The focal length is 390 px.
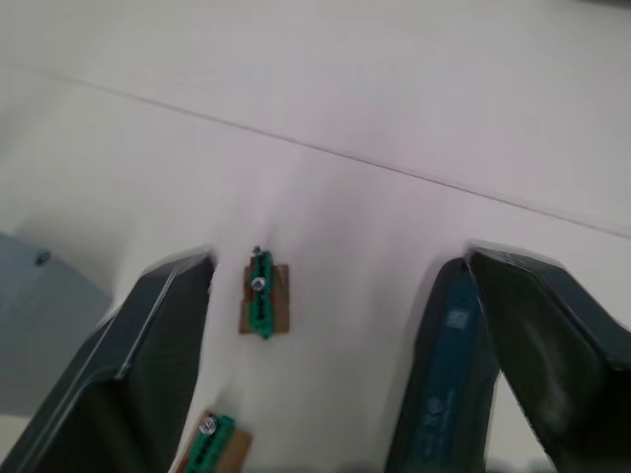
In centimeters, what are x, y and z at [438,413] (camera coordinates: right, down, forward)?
(5.1, 7.5, 16.4)

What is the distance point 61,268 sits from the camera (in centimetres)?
17.0

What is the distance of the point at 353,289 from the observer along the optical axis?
0.701 ft

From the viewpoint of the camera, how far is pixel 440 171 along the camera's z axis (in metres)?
0.253

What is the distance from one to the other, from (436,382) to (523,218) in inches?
4.69

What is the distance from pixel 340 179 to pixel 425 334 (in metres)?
0.114

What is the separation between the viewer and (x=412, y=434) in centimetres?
16.4

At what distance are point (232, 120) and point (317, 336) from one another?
0.585 feet

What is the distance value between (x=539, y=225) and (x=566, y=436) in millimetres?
190

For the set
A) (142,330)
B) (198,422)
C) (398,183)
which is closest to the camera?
(142,330)

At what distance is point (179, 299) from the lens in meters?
0.074

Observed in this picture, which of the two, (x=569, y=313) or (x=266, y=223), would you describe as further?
(x=266, y=223)

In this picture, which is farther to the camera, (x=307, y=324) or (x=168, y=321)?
(x=307, y=324)

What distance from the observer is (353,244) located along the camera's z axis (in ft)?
0.750

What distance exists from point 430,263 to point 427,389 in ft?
0.238

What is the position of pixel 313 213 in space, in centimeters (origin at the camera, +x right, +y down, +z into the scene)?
(-0.2, -1.4, 24.3)

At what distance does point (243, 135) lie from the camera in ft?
0.930

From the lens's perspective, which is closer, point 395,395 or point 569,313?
point 569,313

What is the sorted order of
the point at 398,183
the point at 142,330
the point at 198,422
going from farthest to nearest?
the point at 398,183
the point at 198,422
the point at 142,330

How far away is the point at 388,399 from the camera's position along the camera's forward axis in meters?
0.185

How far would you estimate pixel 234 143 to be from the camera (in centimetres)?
28.0

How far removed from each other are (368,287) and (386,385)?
5.2cm

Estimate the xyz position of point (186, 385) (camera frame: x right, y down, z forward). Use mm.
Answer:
(-25, 29, 76)
